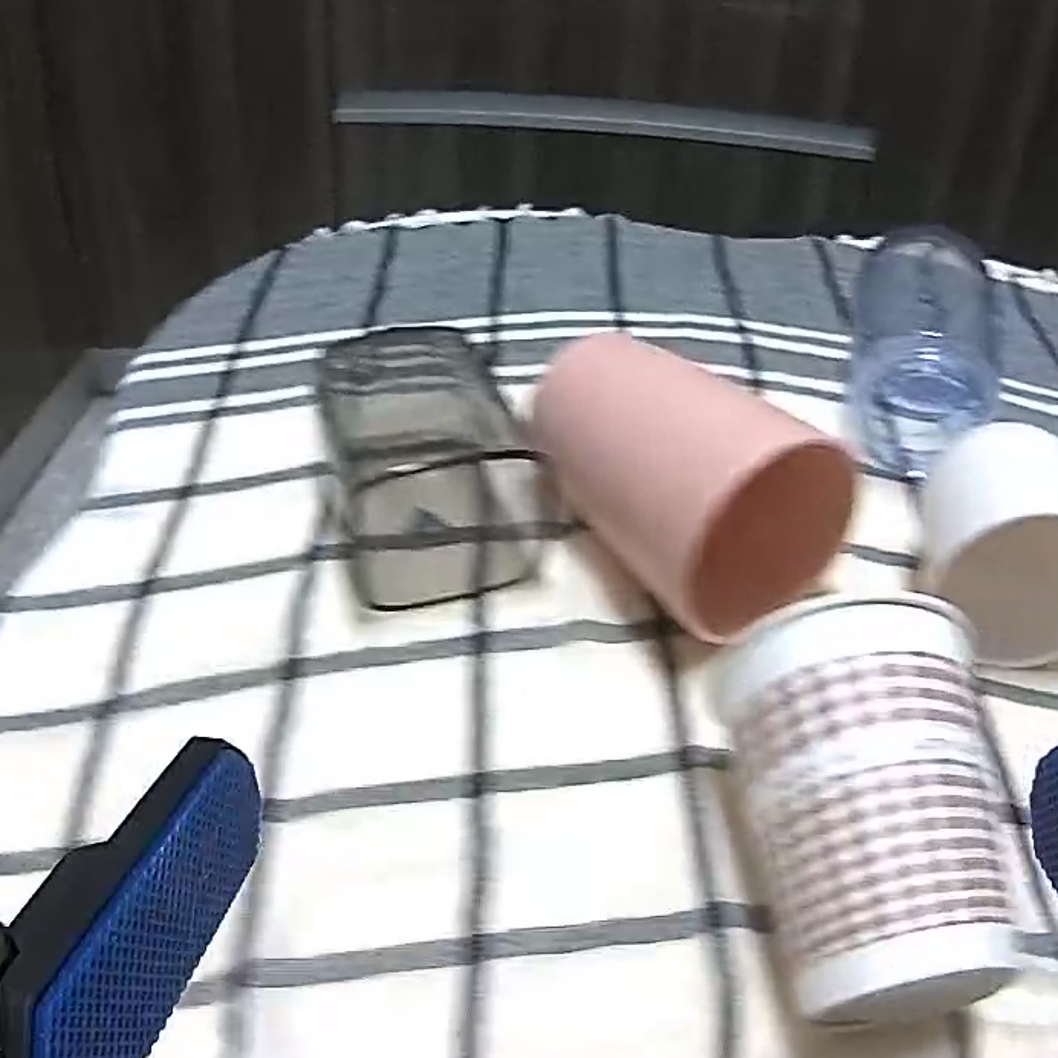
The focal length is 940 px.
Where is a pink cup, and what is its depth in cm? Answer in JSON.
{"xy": [711, 493], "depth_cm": 26.3}
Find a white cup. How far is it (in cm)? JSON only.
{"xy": [1025, 554], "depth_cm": 27.5}
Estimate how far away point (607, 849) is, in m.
0.237
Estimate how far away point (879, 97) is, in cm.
92.7
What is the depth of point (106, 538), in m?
0.308
